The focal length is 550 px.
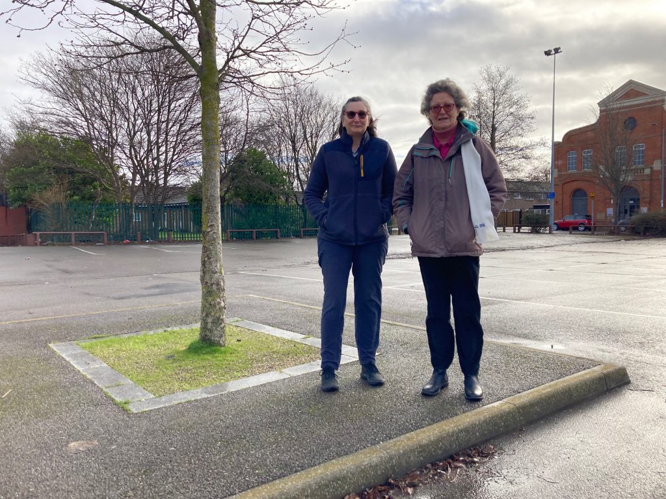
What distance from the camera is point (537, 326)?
21.5 feet

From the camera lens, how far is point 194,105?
28547 millimetres

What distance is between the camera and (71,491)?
2.45 m

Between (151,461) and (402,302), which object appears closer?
(151,461)

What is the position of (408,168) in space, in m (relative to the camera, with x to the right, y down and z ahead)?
(0.52, -0.56, 3.79)

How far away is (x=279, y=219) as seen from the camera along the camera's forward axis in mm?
34406

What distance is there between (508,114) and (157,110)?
29262mm

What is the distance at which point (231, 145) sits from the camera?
31.2m

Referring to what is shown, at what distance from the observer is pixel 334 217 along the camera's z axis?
12.6ft

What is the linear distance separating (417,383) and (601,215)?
167 ft

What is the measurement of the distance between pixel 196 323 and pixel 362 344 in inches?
117

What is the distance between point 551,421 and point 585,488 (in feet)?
2.87

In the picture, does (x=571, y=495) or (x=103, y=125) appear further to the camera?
(x=103, y=125)

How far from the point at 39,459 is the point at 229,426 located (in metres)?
0.97

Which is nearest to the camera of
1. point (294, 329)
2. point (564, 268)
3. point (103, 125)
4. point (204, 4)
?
point (204, 4)

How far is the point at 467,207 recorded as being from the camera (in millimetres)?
3578

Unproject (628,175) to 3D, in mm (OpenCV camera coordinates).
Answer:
(23276, -5813, 43094)

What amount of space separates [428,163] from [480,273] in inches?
373

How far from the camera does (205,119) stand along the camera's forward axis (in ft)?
15.5

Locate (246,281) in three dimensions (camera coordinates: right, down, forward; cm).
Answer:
(-182, 68, 1153)

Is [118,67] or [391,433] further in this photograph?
[118,67]

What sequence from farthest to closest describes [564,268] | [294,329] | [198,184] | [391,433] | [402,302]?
1. [198,184]
2. [564,268]
3. [402,302]
4. [294,329]
5. [391,433]

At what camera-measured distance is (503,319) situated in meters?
7.03
